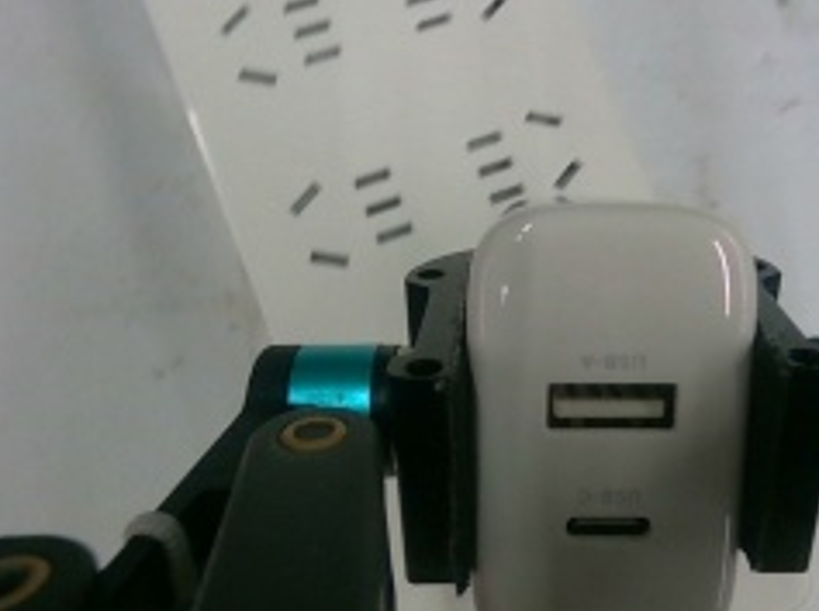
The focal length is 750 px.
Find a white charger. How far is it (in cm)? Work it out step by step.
Position in the image: (613, 291)
Edges: (478, 431), (744, 431)
Size in the image = 744 - 478 = 266 px
True size: about 3.4 cm
Depth = focal length * true size / size in the image = 750 * 3.4 / 266 = 9.6 cm
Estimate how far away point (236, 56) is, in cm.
15.6
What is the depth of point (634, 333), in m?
0.092
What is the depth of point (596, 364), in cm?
9.2
